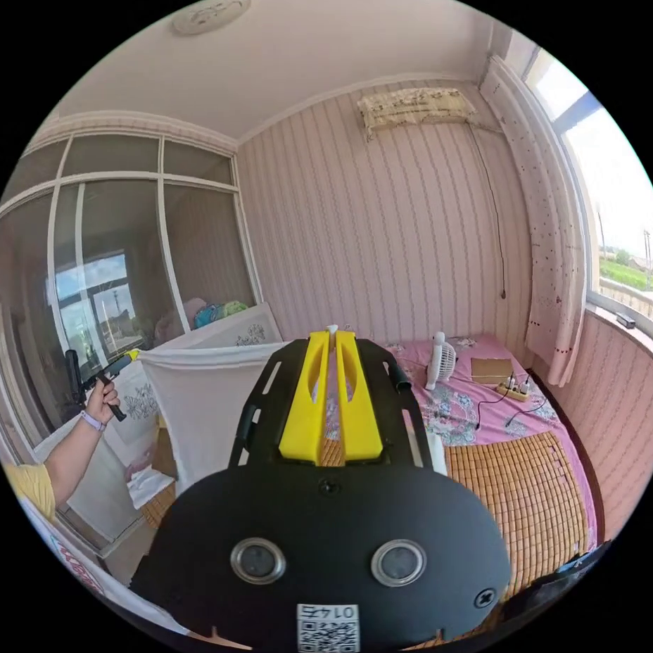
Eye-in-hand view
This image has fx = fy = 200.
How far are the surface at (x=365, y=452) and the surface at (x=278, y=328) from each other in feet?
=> ~7.1 feet
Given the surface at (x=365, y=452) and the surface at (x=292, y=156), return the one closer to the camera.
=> The surface at (x=365, y=452)
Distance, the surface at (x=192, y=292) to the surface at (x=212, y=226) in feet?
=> ~2.2 feet
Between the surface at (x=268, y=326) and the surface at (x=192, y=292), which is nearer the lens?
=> The surface at (x=192, y=292)
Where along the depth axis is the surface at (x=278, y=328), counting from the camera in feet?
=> ~7.0 feet
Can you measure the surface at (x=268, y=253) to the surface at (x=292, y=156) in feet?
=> ~3.3 feet
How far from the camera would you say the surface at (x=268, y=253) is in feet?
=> ~6.1 feet
